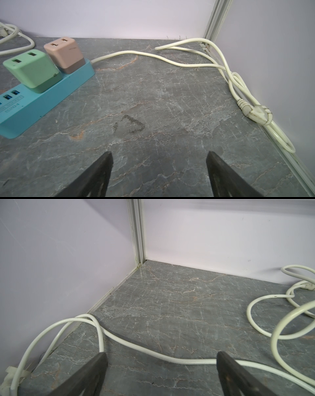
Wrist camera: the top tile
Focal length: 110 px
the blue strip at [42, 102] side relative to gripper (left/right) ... left
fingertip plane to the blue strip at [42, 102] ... 8.8 cm
